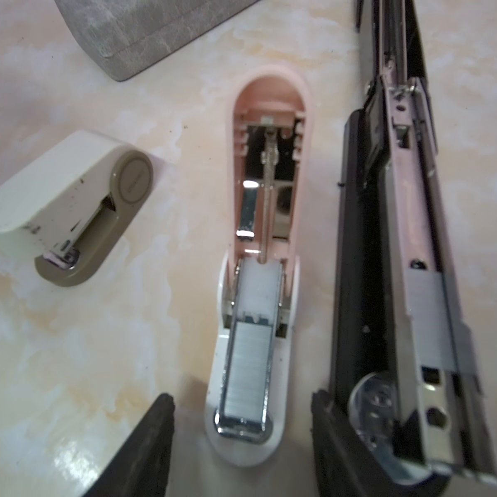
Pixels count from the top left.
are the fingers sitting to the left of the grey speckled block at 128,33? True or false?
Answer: False.
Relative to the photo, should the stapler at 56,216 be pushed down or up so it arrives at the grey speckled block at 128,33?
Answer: Up.
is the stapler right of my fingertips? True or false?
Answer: False.
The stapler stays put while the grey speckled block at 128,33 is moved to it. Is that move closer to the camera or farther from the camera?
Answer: Closer.
